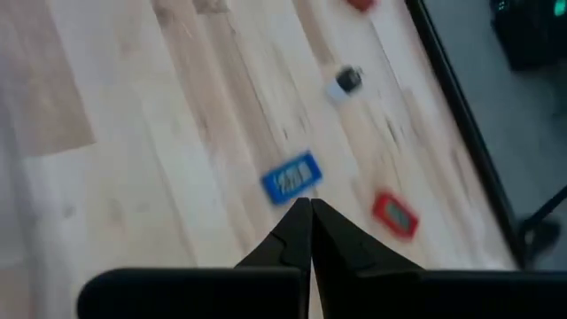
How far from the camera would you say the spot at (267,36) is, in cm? The camera is 35.1 cm from the spot at (267,36).
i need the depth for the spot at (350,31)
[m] It's about 0.414 m away.
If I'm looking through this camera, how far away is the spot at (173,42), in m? Somewhere near 0.300 m.
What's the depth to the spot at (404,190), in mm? Roughly 393 mm from the viewpoint.
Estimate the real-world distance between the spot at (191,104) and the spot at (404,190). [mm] Roughly 295 mm in a straight line.
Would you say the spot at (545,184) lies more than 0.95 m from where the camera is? yes
